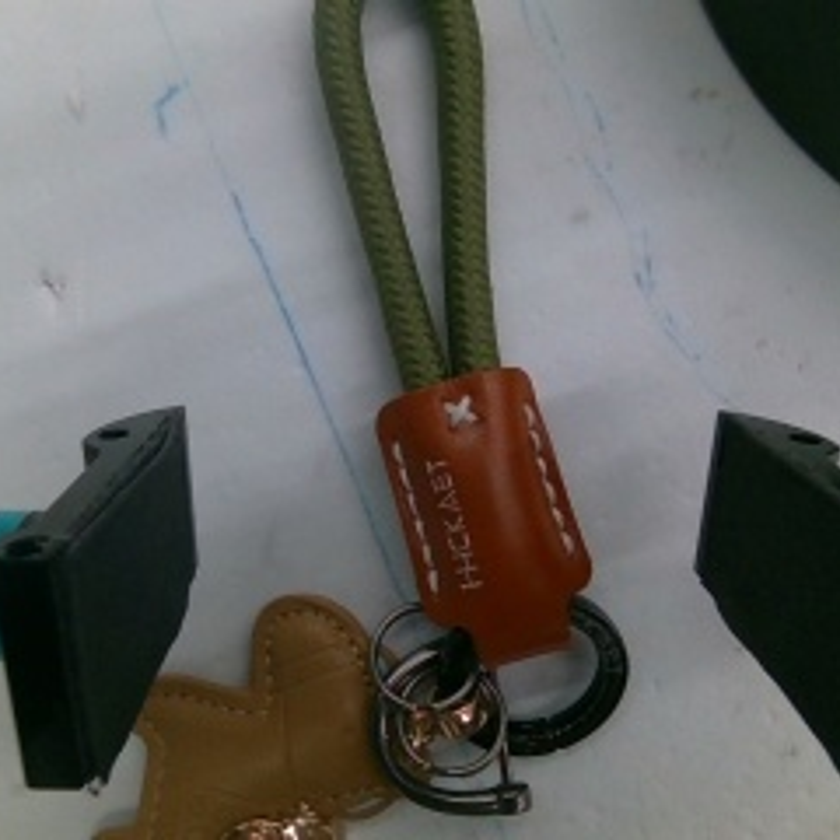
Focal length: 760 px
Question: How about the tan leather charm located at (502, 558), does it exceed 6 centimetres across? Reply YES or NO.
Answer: NO.

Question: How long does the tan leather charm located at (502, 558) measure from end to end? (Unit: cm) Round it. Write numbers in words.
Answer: Four centimetres.

